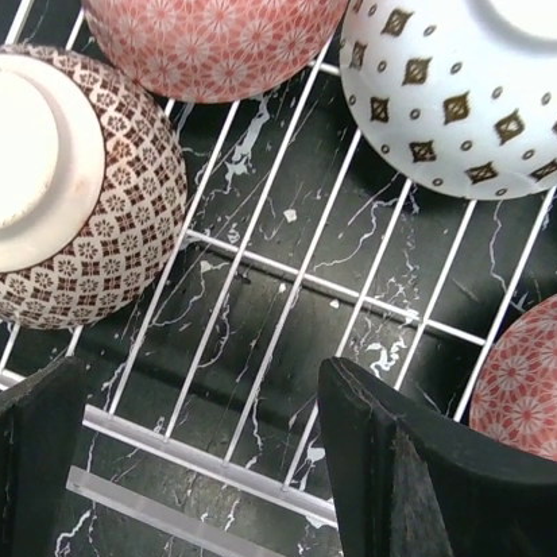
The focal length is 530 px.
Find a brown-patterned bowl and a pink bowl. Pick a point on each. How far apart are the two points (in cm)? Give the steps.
Brown-patterned bowl: pixel (42, 181), depth ≈ 16.4 cm
Pink bowl: pixel (197, 39), depth ≈ 18.9 cm
Difference across the image ≈ 7.3 cm
Depth difference = 18.9 - 16.4 = 2.5 cm
Distance = sqrt(difference across the image^2 + depth difference^2) = sqrt(7.3^2 + 2.5^2) = 7.7 cm
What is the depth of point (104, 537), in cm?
26.9
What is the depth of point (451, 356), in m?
0.26
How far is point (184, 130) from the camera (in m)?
0.27
